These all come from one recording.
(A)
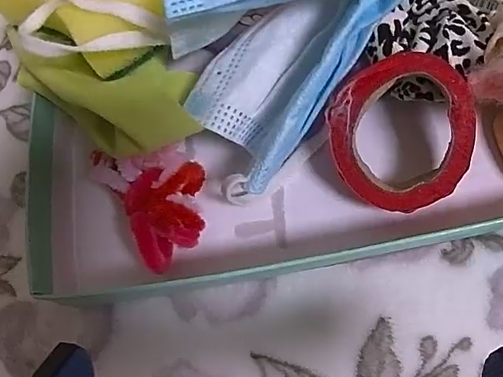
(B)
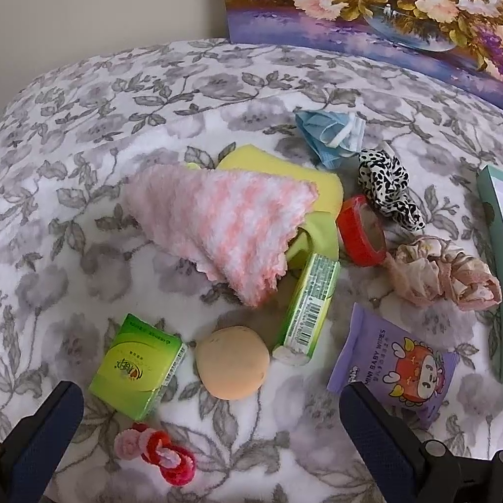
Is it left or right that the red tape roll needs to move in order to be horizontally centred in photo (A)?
left
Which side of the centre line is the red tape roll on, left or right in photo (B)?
right
